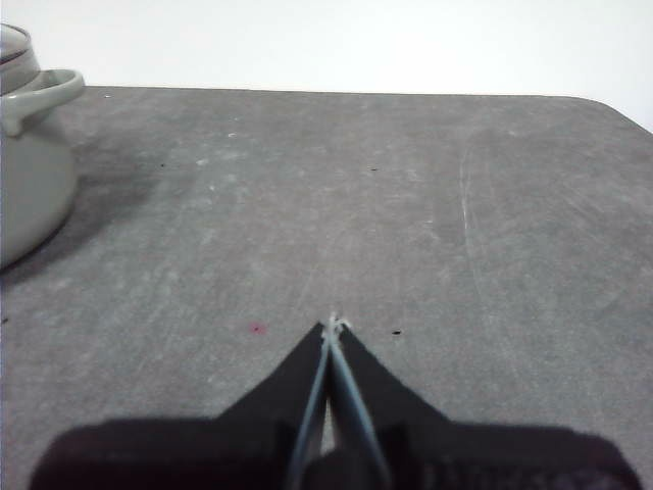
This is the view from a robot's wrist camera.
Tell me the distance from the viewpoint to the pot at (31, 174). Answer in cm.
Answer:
31.7 cm
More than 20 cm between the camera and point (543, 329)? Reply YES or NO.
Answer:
YES
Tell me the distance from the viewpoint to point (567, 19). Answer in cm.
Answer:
65.3 cm
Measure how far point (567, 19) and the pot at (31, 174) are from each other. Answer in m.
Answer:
0.689 m
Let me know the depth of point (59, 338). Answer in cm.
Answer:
28.1 cm
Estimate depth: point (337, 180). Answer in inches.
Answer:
18.5 in
